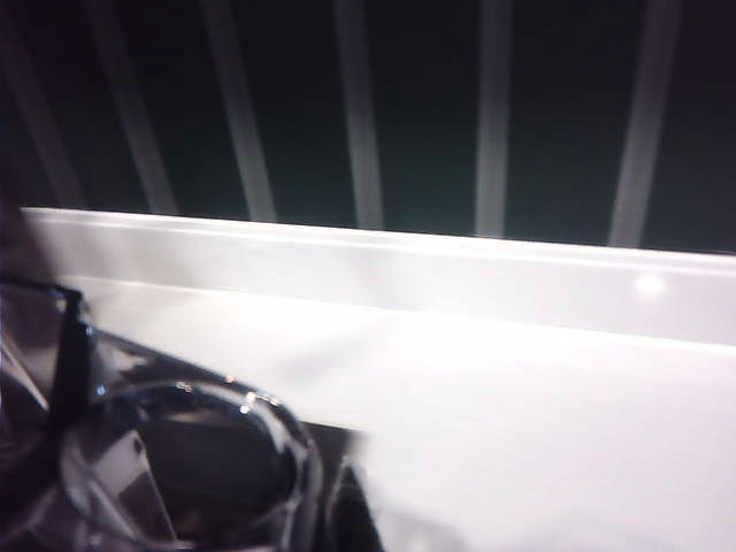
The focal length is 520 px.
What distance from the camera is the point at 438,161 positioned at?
0.311 m

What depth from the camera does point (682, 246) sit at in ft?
0.986

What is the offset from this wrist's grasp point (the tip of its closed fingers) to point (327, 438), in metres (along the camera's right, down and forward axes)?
(-0.015, 0.047, 0.173)

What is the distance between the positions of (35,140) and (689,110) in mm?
418

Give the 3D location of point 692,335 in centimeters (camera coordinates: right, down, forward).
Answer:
(18.9, 3.6, 31.3)

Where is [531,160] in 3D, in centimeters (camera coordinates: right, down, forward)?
(8.9, -6.5, 29.7)

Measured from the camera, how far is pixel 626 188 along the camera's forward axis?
292mm

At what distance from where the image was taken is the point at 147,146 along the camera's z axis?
0.356 metres

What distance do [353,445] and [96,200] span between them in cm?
27.3

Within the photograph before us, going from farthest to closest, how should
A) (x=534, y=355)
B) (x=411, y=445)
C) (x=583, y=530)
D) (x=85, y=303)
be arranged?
(x=85, y=303)
(x=534, y=355)
(x=411, y=445)
(x=583, y=530)

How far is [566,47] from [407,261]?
14.9cm

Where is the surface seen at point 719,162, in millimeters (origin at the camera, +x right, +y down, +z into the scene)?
(179, -58, 273)

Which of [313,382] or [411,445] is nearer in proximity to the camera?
[411,445]

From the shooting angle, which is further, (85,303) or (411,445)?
(85,303)

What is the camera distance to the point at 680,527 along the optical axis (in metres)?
0.223

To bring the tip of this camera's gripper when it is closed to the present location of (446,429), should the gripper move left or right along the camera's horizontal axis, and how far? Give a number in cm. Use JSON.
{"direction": "right", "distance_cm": 4.7}

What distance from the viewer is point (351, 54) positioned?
29.2 cm

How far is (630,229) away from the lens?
303 mm

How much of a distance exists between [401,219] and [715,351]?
0.203 m

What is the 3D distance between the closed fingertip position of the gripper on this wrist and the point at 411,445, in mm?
181

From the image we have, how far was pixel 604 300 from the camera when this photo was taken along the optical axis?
1.036 feet

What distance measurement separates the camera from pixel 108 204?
392 mm

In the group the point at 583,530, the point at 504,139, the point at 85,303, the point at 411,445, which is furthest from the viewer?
the point at 85,303

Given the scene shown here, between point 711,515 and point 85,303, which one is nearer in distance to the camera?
point 711,515

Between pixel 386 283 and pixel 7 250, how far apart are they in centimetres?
23.5

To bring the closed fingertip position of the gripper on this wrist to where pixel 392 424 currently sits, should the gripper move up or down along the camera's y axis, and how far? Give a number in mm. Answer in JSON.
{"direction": "down", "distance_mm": 44}

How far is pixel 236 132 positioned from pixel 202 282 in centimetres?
12.0
